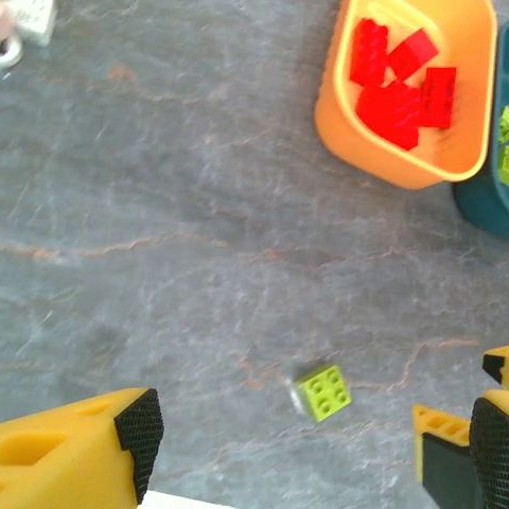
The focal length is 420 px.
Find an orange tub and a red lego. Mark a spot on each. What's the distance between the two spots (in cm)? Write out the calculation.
Orange tub: pixel (460, 27), depth ≈ 45.6 cm
Red lego: pixel (416, 50), depth ≈ 41.4 cm
Gap in the image plane ≈ 7.6 cm
Depth gap = 45.6 - 41.4 = 4.2 cm
Distance = √(gap in the image plane² + depth gap²) = √(7.6² + 4.2²) = 8.7 cm
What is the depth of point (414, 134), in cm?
41.0
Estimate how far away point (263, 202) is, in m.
0.349
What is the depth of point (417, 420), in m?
0.235
